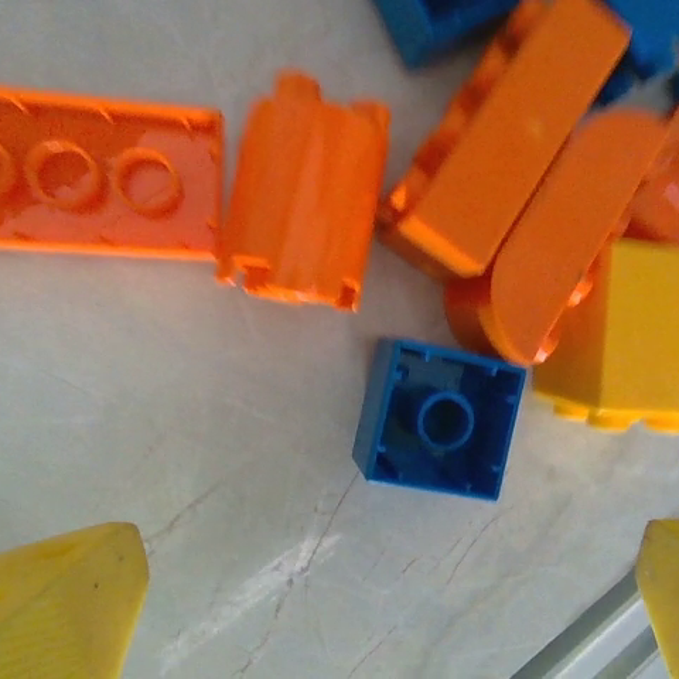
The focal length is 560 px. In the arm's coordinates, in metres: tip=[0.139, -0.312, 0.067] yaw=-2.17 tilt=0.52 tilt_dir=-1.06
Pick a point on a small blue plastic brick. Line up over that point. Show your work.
Small blue plastic brick: pixel (440, 436)
Where the gripper would land: (341, 480)
Offset right in the image ≈ 0.020 m
Offset up in the image ≈ 0.013 m
Image right, in the arm's axes = (cos(yaw), sin(yaw)) = (cos(-2.17), sin(-2.17)) = (-0.564, -0.826)
Image up, in the arm's axes = (-sin(yaw), cos(yaw)) = (0.826, -0.564)
Move = offset right × image right + offset up × image up = 0.020 × (-0.564, -0.826) + 0.013 × (0.826, -0.564) = (-0.001, -0.024) m
Target = tip + move = (0.139, -0.312) + (-0.001, -0.024) = (0.138, -0.336) m
Distance to move = √((-0.001)² + (-0.024)²) = 0.024 m
Lined up before moving (within 0.02 m)? 0.024 ≥ 0.02, so no
